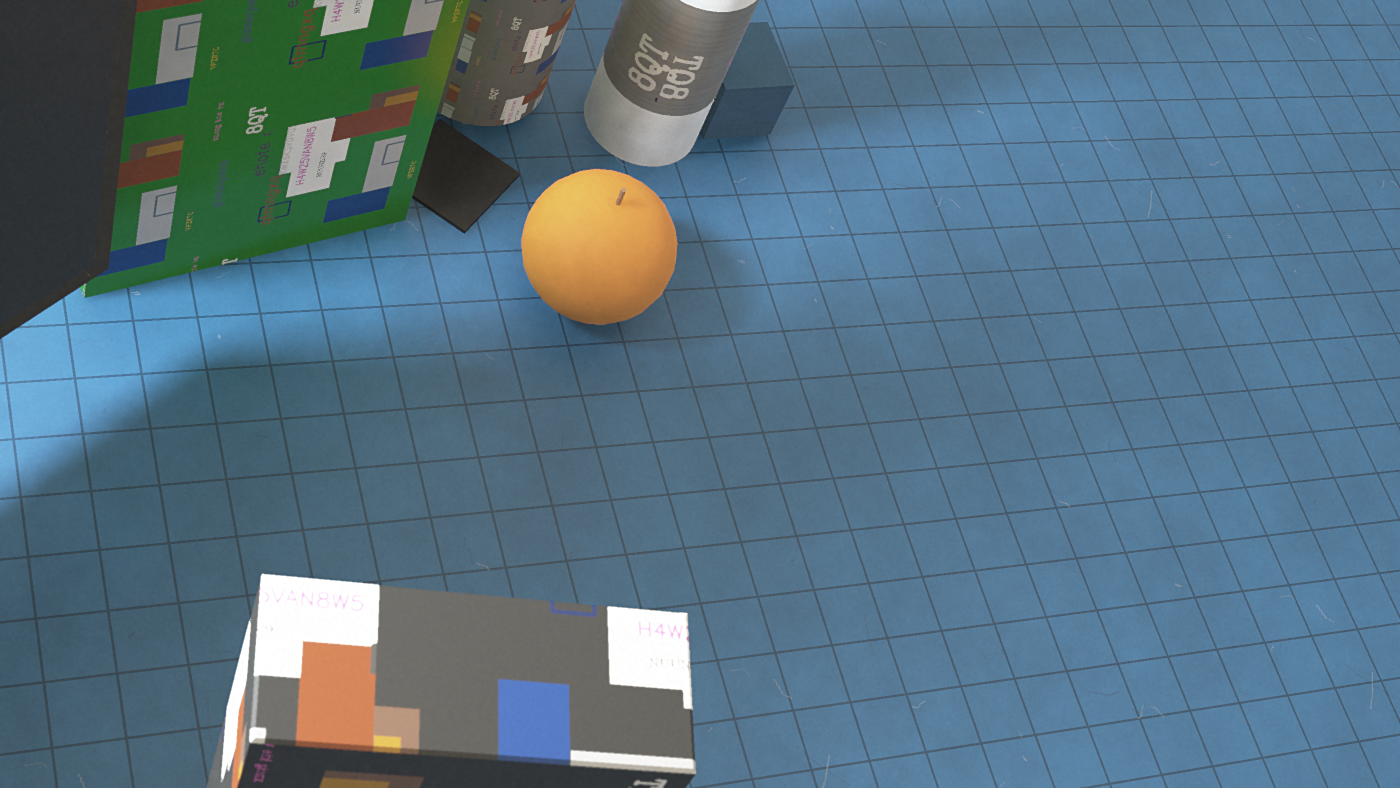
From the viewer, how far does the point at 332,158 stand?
0.915 meters

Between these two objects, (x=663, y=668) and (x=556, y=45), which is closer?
(x=663, y=668)

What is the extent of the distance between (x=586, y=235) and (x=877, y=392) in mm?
174

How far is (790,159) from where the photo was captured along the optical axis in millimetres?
1083

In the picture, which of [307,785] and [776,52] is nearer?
[307,785]

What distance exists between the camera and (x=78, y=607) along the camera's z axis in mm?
836

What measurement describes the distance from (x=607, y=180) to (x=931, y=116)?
0.251m

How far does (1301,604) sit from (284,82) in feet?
1.794

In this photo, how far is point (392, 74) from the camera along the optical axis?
0.884m

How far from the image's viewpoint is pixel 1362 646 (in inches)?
40.10

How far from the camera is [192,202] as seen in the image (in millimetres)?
892

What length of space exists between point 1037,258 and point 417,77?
0.367 m

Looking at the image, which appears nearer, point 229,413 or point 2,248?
point 2,248

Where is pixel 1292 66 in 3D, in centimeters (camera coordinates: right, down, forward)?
(35.5, -19.6, 124.5)

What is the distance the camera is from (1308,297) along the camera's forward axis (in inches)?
44.91

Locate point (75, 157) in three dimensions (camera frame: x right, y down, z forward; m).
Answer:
(-0.225, -0.085, 0.750)

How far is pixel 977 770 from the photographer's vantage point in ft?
3.007
